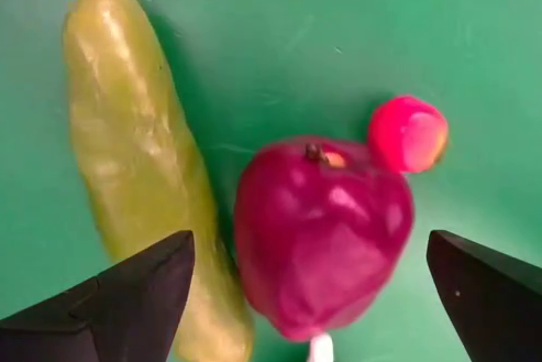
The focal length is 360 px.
Euclidean distance the dark red apple at (320, 236) to the cucumber at (151, 168)	6.4 centimetres.
the dark red apple at (320, 236) or the small red fruit at (407, 133) farther away	The small red fruit.
the dark red apple at (320, 236) width estimate	6.0 centimetres.
